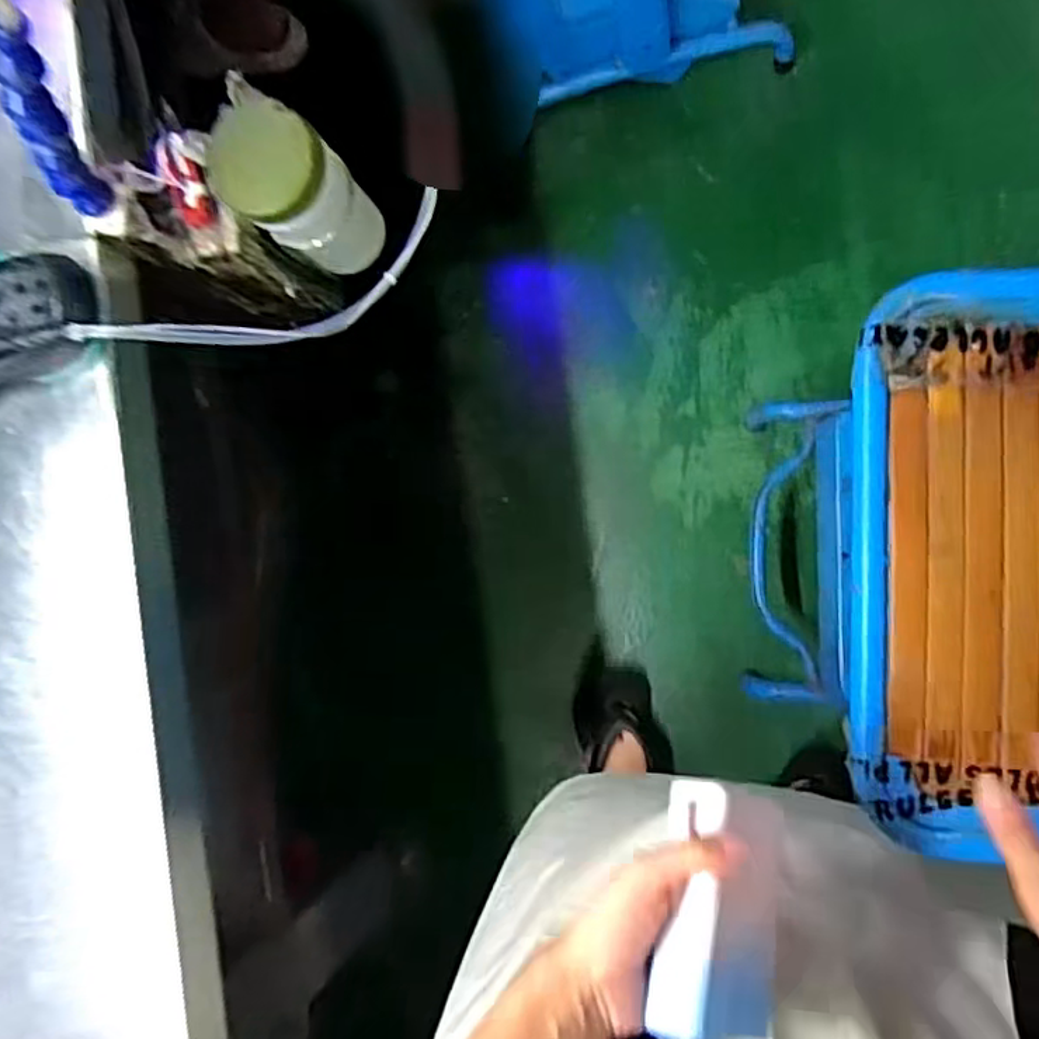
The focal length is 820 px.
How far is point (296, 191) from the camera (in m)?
0.554
